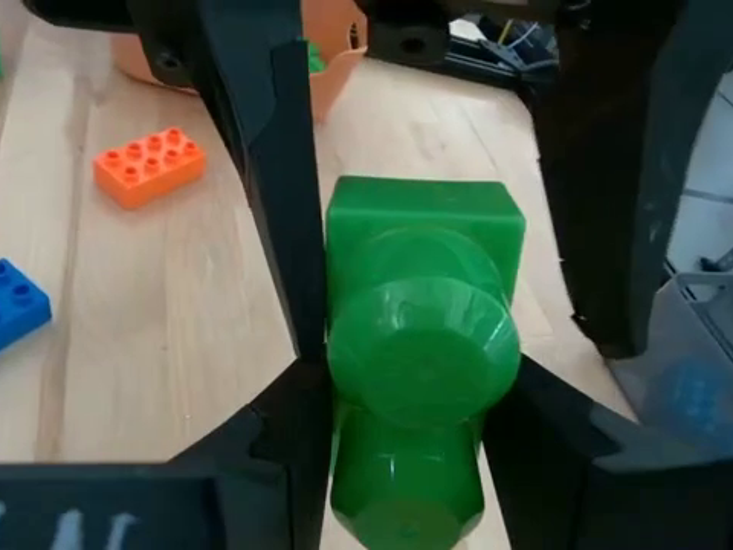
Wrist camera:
- If the green block seen at (423, 236) drifted to the right in the image and the orange block seen at (158, 162) didn't move, would the two get closer horizontally?
- no
- Would the green block seen at (423, 236) take up more of the picture if it were relocated to the orange block seen at (158, 162)'s position?
- no
- If the robot finishes with the orange block seen at (158, 162) and moves on to the green block seen at (423, 236), is its sideways motion in the image to the right or left?
- right
